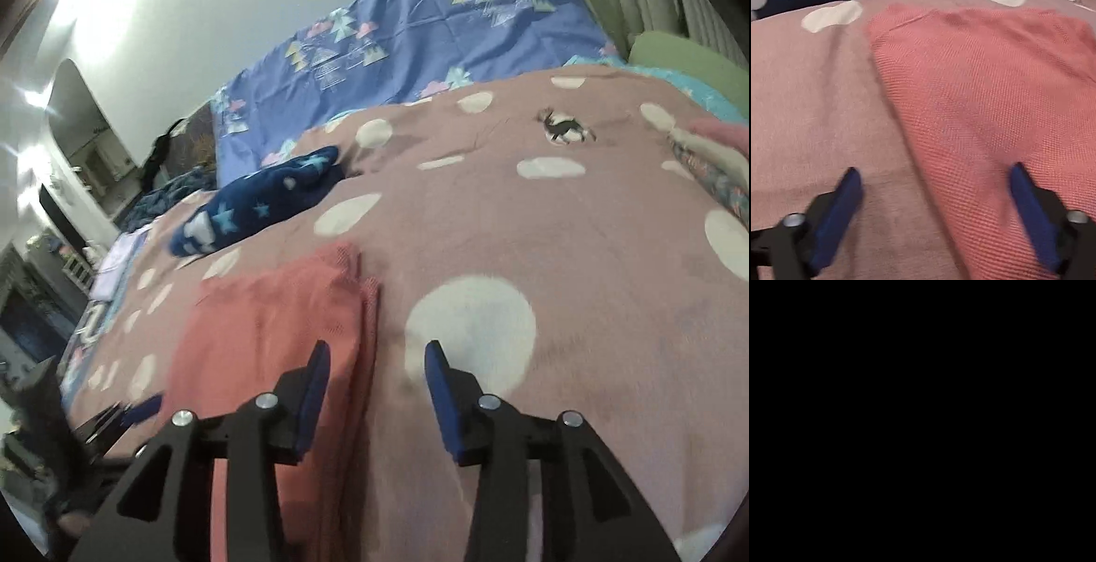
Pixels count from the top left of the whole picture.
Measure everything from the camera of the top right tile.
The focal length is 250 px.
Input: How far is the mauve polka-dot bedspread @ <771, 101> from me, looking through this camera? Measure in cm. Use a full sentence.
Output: The mauve polka-dot bedspread @ <771, 101> is at a depth of 14.8 cm.
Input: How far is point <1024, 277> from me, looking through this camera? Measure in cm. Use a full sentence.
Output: Point <1024, 277> is at a depth of 8.1 cm.
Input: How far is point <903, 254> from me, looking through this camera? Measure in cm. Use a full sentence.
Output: Point <903, 254> is at a depth of 10.2 cm.
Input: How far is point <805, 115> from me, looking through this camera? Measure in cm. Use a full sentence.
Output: Point <805, 115> is at a depth of 14.3 cm.
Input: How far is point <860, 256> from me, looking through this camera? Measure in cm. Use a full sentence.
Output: Point <860, 256> is at a depth of 10.0 cm.
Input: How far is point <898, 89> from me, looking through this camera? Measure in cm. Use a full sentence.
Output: Point <898, 89> is at a depth of 14.2 cm.
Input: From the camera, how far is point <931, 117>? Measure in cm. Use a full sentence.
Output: The photo places point <931, 117> at a depth of 12.8 cm.
